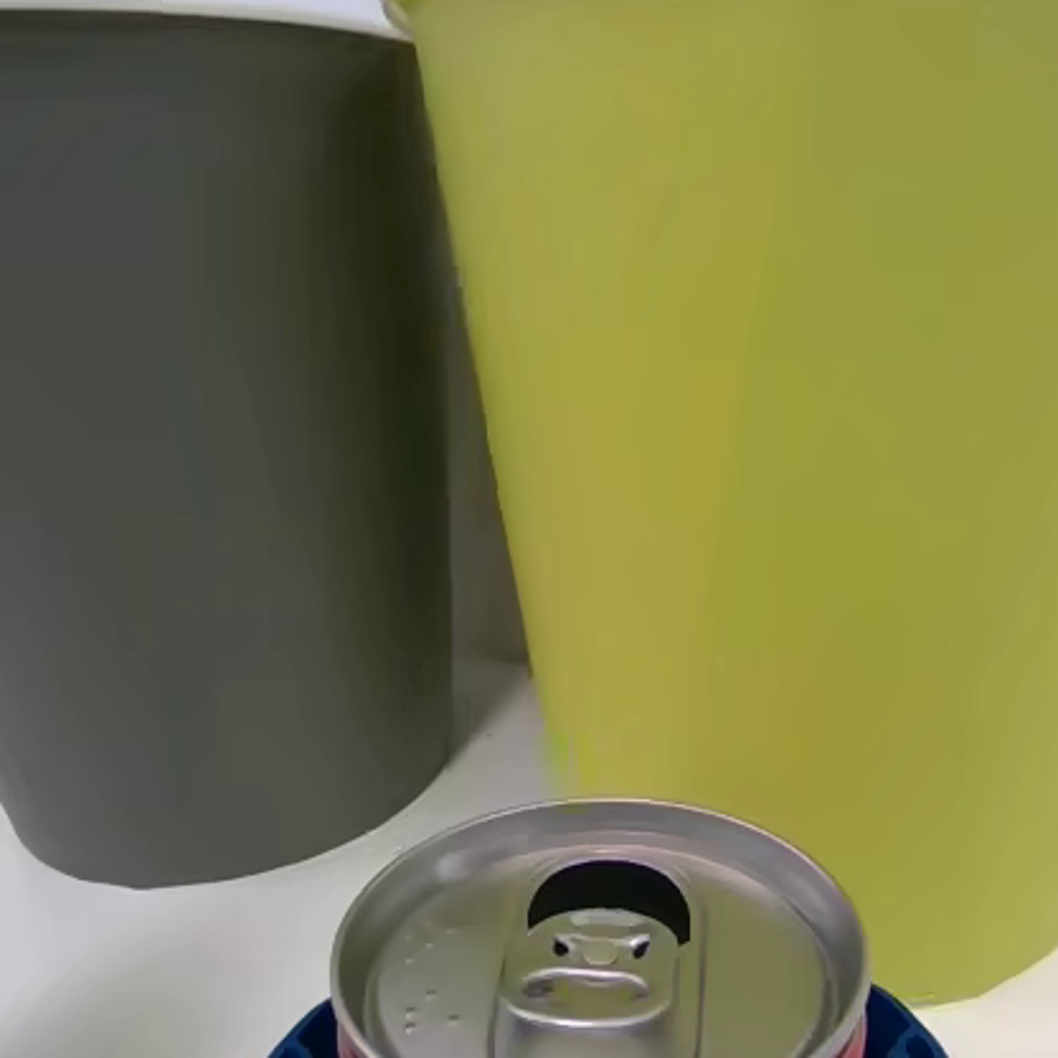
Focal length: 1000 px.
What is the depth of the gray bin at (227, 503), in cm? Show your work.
Physical size ≈ 23.0 cm
Opposite edges: (225, 19), (225, 876)
Size in the image = 876 - 19 = 857 px
Depth = focal length * physical size / size in the image = 1000 * 23.0 / 857 = 26.8 cm
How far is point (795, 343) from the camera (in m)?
0.172
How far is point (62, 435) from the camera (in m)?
0.236
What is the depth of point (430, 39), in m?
0.190
